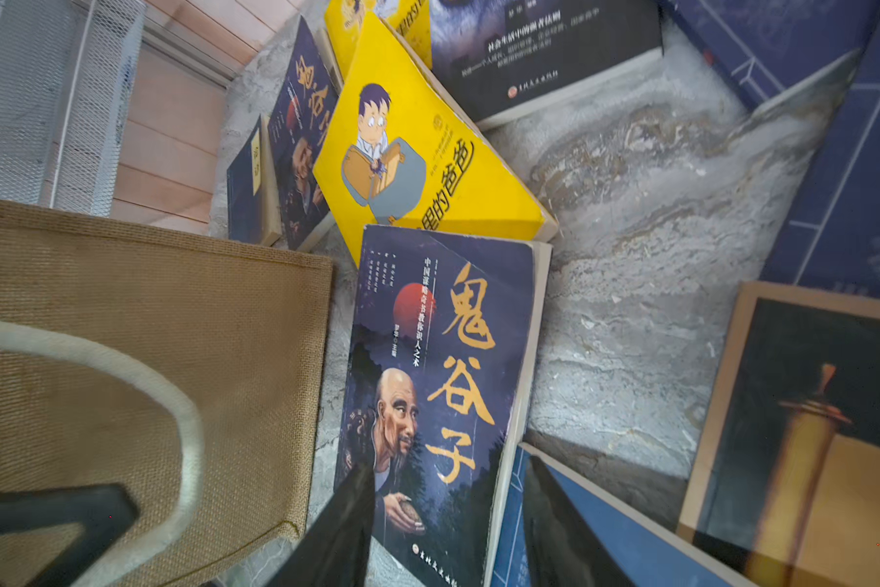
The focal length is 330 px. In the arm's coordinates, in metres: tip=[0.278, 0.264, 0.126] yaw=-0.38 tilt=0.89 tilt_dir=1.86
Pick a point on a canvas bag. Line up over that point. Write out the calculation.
Canvas bag: at (178, 285)
Spot straight below the gripper: (578, 420)
Error right in the picture ≈ -0.234 m
Error up in the picture ≈ 0.077 m
Picture right, in the arm's axes = (cos(yaw), sin(yaw)) = (cos(-0.38), sin(-0.38)) = (0.929, -0.371)
Picture up, in the arm's axes = (-sin(yaw), cos(yaw)) = (0.371, 0.929)
Move = error right × picture right + error up × picture up = -0.234 × (0.929, -0.371) + 0.077 × (0.371, 0.929) = (-0.189, 0.158) m
Goal = tip + move = (0.278, 0.264) + (-0.189, 0.158) = (0.089, 0.422) m
Length of the move = √((-0.189)² + 0.158²) = 0.246 m
Lined up before the move (within 0.02 m)? 0.246 ≥ 0.02, so no
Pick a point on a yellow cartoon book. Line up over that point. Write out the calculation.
Yellow cartoon book: at (437, 168)
Spot straight below the gripper: (578, 420)
Error right in the picture ≈ -0.078 m
Error up in the picture ≈ 0.155 m
Picture right, in the arm's axes = (cos(yaw), sin(yaw)) = (cos(-0.38), sin(-0.38)) = (0.929, -0.371)
Picture up, in the arm's axes = (-sin(yaw), cos(yaw)) = (0.371, 0.929)
Move = error right × picture right + error up × picture up = -0.078 × (0.929, -0.371) + 0.155 × (0.371, 0.929) = (-0.015, 0.173) m
Goal = tip + move = (0.278, 0.264) + (-0.015, 0.173) = (0.263, 0.437) m
Length of the move = √((-0.015)² + 0.173²) = 0.174 m
Lined up before the move (within 0.02 m)? 0.174 ≥ 0.02, so no
